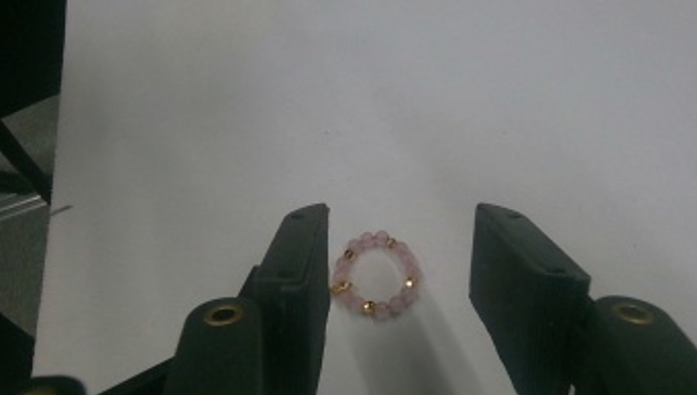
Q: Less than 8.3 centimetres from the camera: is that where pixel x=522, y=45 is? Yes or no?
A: no
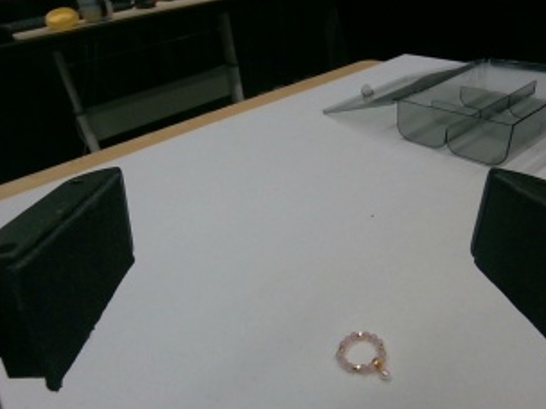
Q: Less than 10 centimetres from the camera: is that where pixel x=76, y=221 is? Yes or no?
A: yes
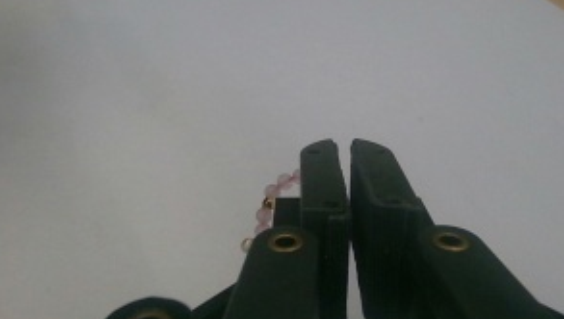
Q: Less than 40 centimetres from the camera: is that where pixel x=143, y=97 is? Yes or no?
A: yes
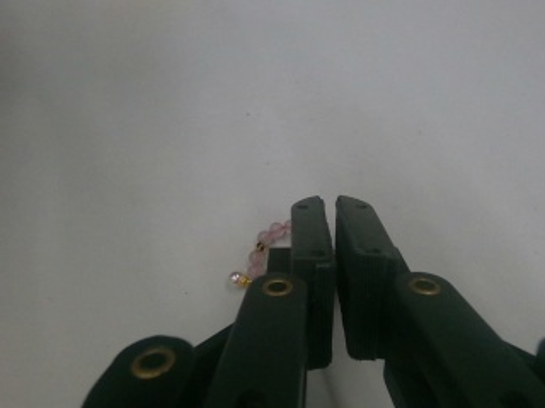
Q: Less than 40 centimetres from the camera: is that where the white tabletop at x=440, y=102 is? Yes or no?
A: yes
